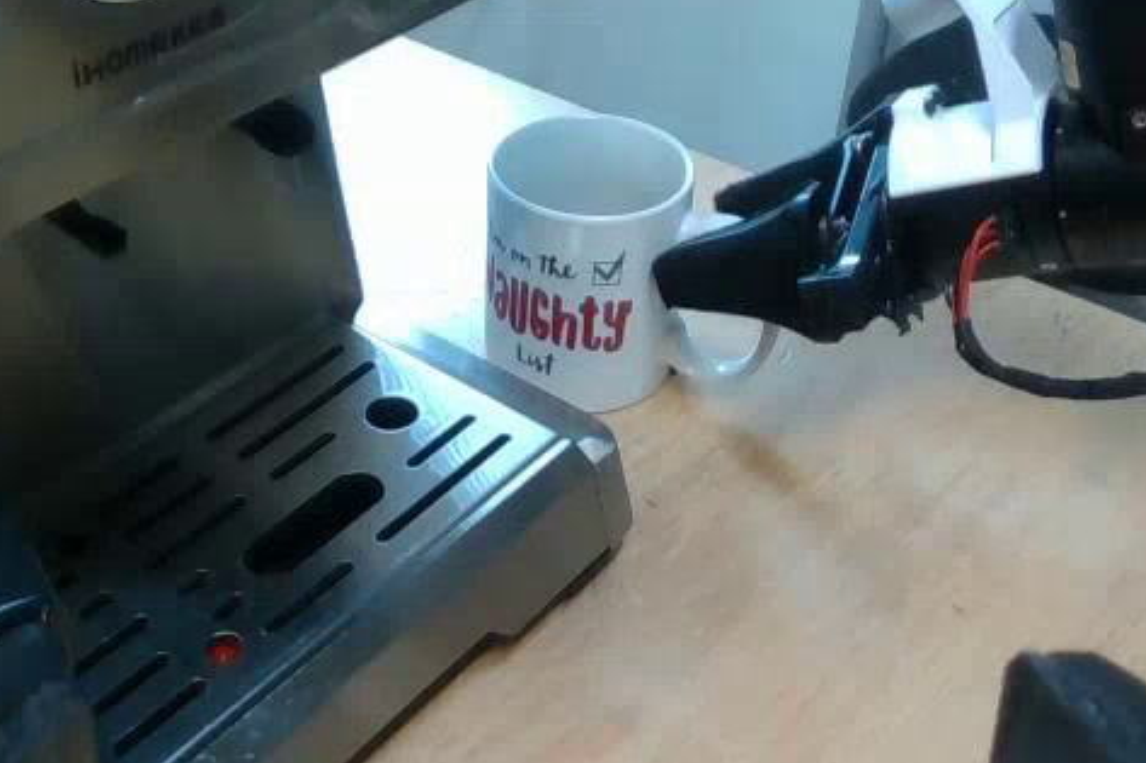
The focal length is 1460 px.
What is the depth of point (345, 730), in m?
0.435
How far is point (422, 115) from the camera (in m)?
0.785
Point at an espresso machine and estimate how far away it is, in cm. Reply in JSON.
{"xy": [76, 52], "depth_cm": 27.5}
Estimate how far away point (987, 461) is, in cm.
58.3
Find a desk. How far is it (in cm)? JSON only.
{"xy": [851, 633], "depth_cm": 51.2}
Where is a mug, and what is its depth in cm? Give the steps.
Pixel: (589, 257)
Endpoints: (577, 118), (644, 399)
Size in pixels = sqrt((644 - 577)^2 + (399 - 118)^2) = 289 px
Physical size ≈ 11.7 cm
Distance = focal length * physical size / size in pixels = 1460 * 11.7 / 289 = 59.1 cm
